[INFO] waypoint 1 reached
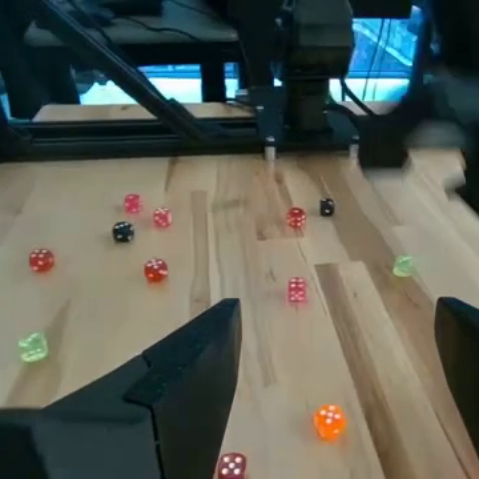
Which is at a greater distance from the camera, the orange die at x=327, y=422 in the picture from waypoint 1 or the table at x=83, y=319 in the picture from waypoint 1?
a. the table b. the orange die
a. the table
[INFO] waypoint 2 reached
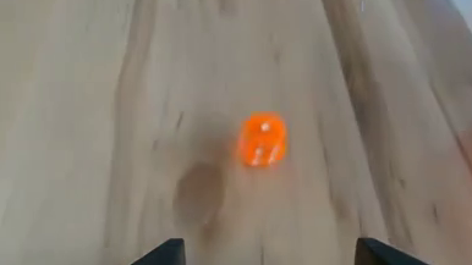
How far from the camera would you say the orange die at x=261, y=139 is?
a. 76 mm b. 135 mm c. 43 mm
b. 135 mm
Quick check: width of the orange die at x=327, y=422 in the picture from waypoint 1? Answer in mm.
19 mm
